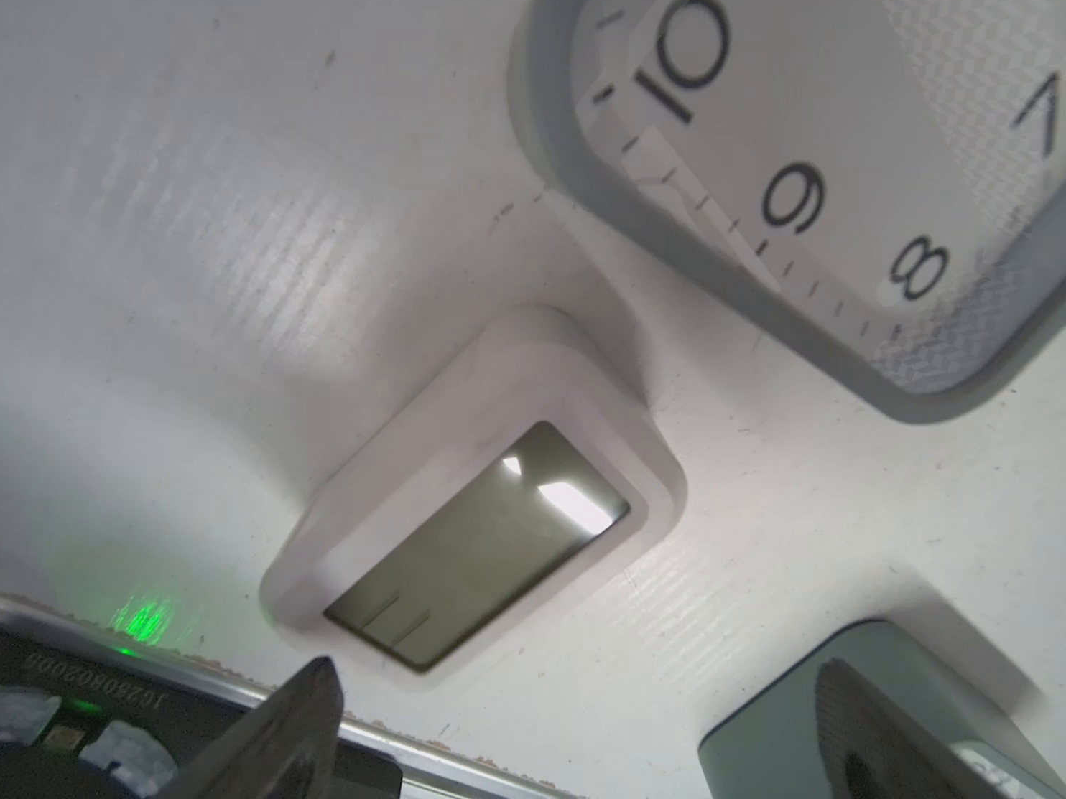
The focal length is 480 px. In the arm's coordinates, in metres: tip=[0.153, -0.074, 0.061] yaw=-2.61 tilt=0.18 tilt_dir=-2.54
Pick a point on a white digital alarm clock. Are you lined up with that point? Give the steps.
White digital alarm clock: at (473, 527)
Spot straight below the gripper: (522, 580)
Gap right in the image: about -0.010 m
Gap up in the image: about 0.015 m
Image right, in the arm's axes = (cos(yaw), sin(yaw)) = (cos(-2.61), sin(-2.61)) = (-0.862, -0.507)
Image up, in the arm's axes = (-sin(yaw), cos(yaw)) = (0.507, -0.862)
Move = gap right * image right + gap up * image up = -0.010 * (-0.862, -0.507) + 0.015 * (0.507, -0.862) = (0.016, -0.008) m
Goal = tip + move = (0.153, -0.074) + (0.016, -0.008) = (0.169, -0.082) m
Distance to move = sqrt(0.016^2 + (-0.008)^2) = 0.018 m
Lined up (within 0.02 m)? 0.018 < 0.02, so yes
